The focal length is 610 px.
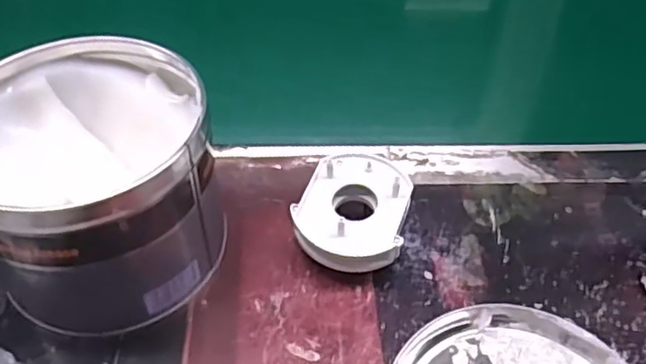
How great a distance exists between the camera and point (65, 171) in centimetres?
33.6

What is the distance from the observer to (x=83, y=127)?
0.349 m

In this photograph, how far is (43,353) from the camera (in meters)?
0.319

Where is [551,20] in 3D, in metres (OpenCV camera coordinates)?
(0.329, -0.232, 0.873)

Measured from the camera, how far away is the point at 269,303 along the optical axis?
0.337 meters

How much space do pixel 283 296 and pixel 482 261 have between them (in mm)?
118

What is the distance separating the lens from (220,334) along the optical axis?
1.060ft

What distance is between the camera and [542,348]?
12.72 inches

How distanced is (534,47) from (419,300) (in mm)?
685

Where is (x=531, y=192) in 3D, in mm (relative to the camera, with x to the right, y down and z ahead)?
(136, 6, 400)

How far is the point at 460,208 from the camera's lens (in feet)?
1.279

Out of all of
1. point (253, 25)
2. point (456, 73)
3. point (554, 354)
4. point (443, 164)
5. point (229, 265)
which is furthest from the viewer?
point (456, 73)

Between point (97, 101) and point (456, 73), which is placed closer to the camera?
point (97, 101)

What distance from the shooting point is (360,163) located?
1.189ft

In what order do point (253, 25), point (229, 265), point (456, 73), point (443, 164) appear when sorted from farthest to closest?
point (456, 73)
point (253, 25)
point (443, 164)
point (229, 265)

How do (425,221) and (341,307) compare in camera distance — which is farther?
(425,221)

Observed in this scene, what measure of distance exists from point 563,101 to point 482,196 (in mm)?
609

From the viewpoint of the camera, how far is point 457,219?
1.258 feet

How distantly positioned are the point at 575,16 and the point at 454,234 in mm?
613

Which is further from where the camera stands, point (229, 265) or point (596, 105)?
point (596, 105)

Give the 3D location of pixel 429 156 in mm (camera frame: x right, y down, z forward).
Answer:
(74, -18, 421)

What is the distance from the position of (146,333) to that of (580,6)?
2.489ft

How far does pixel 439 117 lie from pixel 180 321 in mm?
768
